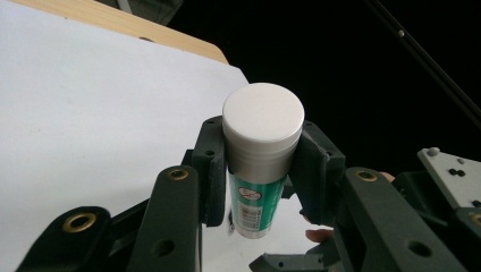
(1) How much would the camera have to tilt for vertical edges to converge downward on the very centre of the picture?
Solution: 58°
